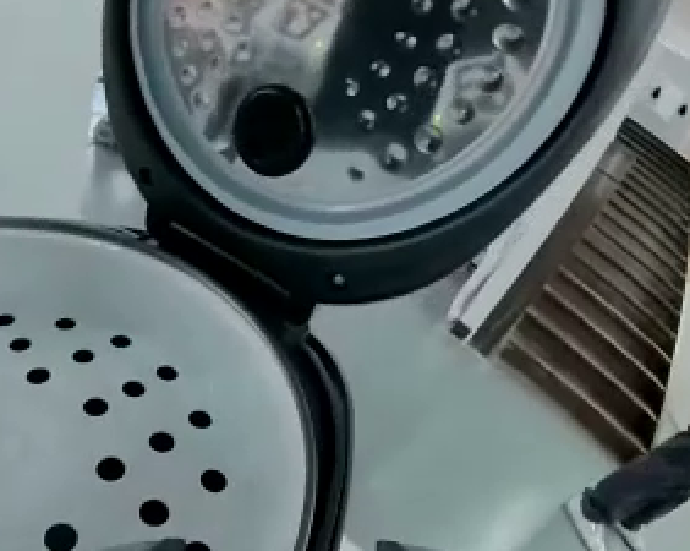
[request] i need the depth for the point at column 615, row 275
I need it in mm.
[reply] The point at column 615, row 275 sits about 2566 mm away.
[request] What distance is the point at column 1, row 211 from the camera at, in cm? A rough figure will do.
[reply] It's about 56 cm away.
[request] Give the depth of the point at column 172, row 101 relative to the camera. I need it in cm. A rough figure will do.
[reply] The point at column 172, row 101 sits about 20 cm away.
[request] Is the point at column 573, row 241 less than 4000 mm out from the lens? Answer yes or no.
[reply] Yes.
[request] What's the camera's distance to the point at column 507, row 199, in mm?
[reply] It's about 147 mm away.
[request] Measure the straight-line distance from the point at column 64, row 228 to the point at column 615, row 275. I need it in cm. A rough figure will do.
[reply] roughly 322 cm
